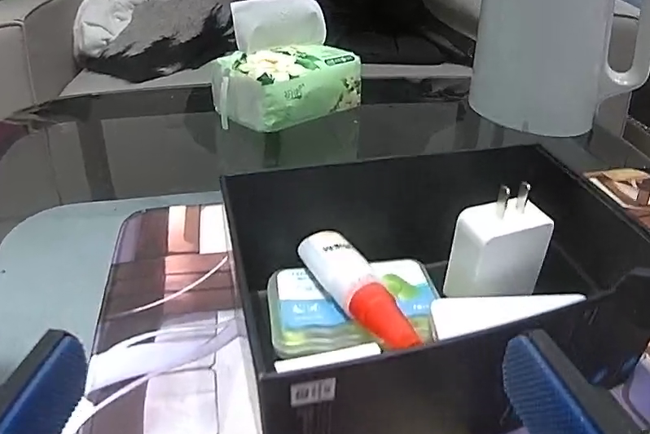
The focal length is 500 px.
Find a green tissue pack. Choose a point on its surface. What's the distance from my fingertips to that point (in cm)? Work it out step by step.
Where the fingertips would meet: pixel (295, 319), depth ≈ 13.1 cm
Green tissue pack: pixel (288, 87), depth ≈ 42.9 cm
Ahead = object depth − fingertip depth = 42.9 − 13.1 = 29.8 cm
Right of the fingertips ≈ -0.7 cm
Down from the fingertips ≈ -12.2 cm
Total distance = √(ahead² + right² + down²) = √(29.8² + (-0.7)² + (-12.2)²) = 32.2 cm
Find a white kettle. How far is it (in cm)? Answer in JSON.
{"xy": [553, 22], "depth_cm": 41.3}
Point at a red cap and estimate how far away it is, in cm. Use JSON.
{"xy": [384, 315], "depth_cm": 19.3}
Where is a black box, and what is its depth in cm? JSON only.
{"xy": [374, 397], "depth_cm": 14.1}
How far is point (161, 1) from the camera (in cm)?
105.5
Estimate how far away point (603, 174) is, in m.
0.378
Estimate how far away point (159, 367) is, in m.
0.217
